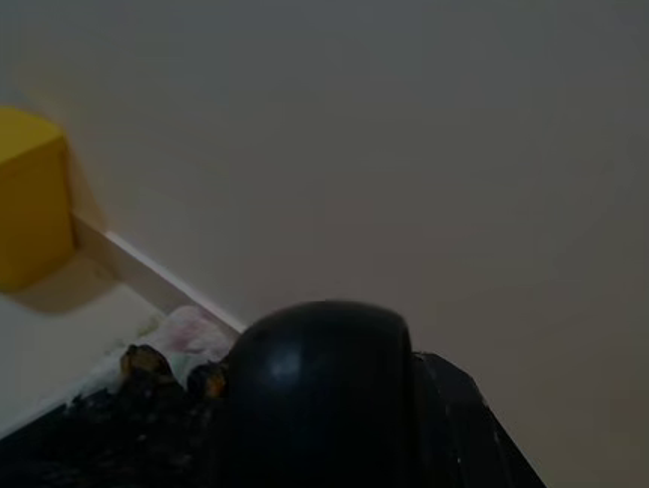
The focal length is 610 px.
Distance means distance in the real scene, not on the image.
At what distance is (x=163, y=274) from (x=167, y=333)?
0.103m

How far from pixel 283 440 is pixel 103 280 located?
987 mm

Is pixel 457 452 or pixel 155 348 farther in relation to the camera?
pixel 155 348

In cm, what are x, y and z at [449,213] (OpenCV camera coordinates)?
(10.6, -2.6, 51.8)

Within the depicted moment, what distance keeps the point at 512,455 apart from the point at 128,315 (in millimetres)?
918

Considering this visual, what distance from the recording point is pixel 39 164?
3.020 ft

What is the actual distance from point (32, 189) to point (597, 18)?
0.816 metres

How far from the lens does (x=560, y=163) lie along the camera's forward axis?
1.434ft

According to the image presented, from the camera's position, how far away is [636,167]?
40.3 cm

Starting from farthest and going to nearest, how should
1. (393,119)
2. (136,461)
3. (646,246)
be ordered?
(136,461) > (393,119) > (646,246)

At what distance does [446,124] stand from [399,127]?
0.150ft

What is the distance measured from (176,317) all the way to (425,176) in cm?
47.2

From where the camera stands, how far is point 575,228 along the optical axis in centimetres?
44.8

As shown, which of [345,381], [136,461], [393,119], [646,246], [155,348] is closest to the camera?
[345,381]

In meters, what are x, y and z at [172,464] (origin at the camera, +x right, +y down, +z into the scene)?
(-0.158, 0.229, 0.624)

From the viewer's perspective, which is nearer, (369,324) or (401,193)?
(369,324)

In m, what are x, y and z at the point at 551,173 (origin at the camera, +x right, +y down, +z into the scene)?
(0.165, -0.051, 0.445)

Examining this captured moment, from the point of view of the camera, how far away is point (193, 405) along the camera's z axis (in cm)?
66.8

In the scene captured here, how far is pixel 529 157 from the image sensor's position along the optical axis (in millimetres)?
452

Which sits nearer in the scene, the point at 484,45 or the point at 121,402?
the point at 484,45

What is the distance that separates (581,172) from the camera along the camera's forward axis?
1.409 feet

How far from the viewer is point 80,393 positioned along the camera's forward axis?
782mm

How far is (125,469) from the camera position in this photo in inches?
25.14
